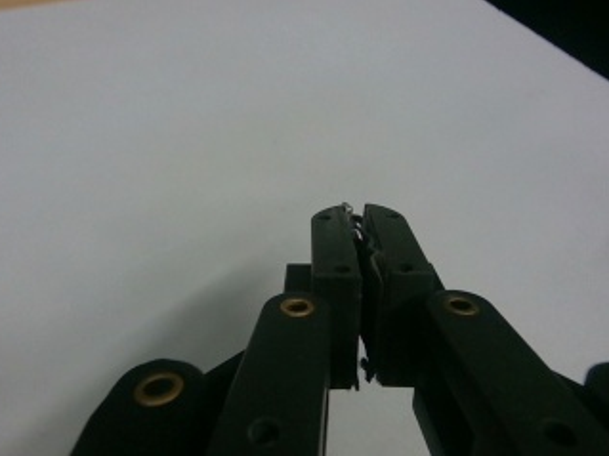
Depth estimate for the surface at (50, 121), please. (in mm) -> Around 190 mm
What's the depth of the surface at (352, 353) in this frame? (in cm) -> Around 7.9 cm
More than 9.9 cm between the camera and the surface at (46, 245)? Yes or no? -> Yes
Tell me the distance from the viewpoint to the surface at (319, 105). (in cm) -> Around 23.9 cm
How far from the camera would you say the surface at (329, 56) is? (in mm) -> Around 271 mm
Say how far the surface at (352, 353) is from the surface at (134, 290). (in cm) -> Around 10.3 cm
